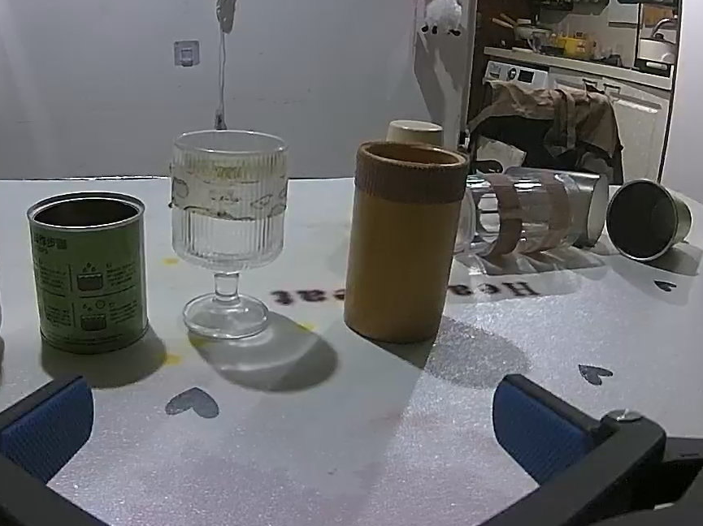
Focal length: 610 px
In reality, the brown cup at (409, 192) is 6.6 centimeters wide.
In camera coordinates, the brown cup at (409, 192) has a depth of 35.2 centimeters.
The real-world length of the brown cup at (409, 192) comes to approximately 13.4 centimeters.
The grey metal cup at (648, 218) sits 54.7 centimeters from the camera.
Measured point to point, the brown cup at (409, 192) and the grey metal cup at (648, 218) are 35.6 centimeters apart.
